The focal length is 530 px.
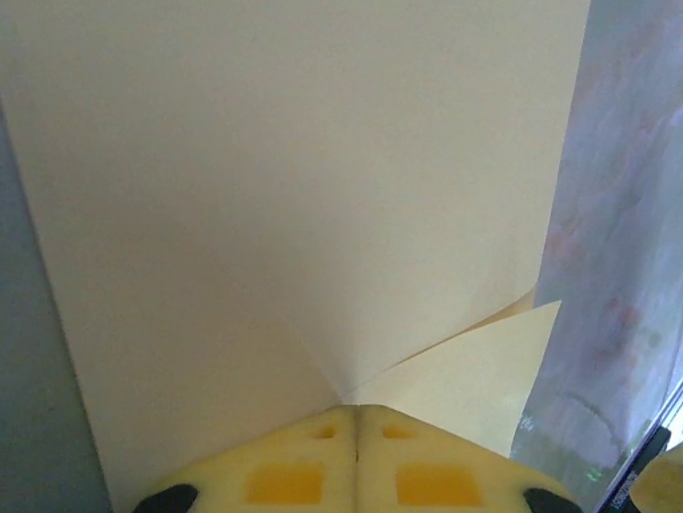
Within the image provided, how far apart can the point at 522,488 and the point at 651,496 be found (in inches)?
4.56

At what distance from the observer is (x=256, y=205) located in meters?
0.064

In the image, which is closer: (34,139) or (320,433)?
(34,139)

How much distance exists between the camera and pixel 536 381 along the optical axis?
6.49 inches

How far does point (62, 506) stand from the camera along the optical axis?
6.0cm

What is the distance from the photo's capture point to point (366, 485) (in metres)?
0.066

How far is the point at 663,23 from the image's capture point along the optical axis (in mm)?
144

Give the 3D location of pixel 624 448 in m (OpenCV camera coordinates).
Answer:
(0.185, 0.125, 0.340)

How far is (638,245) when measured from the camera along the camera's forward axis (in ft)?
0.660

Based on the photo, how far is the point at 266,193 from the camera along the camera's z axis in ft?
0.213

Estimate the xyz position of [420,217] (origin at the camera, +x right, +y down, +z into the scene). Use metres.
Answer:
(0.014, -0.007, 0.090)

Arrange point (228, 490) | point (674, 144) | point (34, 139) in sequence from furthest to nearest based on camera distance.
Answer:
point (674, 144) > point (228, 490) > point (34, 139)

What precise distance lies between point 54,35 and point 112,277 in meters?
0.023

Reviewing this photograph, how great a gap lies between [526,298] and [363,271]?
0.228 feet

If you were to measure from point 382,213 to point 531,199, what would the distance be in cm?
5.3

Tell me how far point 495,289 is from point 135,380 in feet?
0.277

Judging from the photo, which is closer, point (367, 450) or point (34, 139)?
point (34, 139)

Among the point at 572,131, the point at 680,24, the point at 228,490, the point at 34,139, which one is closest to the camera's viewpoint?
the point at 34,139

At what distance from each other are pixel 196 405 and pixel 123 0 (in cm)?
4.8

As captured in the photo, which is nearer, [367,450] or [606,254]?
[367,450]

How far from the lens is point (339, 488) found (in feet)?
0.215

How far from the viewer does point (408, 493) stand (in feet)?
0.240

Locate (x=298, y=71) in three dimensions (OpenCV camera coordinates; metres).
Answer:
(-0.005, -0.022, 0.062)
